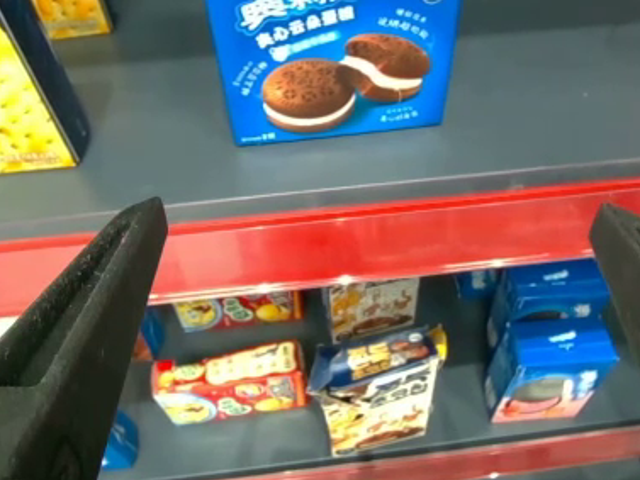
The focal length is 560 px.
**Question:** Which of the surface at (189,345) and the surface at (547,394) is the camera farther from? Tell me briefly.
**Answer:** The surface at (189,345) is farther.

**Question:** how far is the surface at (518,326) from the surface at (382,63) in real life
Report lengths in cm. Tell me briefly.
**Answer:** Straight line: 36.2 cm.

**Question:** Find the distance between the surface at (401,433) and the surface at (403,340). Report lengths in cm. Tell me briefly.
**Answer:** About 13.2 cm.

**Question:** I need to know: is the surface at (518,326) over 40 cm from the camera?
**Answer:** yes

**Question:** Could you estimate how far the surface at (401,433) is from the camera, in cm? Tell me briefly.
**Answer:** Around 57.0 cm.

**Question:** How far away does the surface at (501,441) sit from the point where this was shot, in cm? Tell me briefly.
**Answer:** The camera is 58.5 cm from the surface at (501,441).

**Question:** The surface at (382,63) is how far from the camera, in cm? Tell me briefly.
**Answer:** Maybe 25.9 cm.

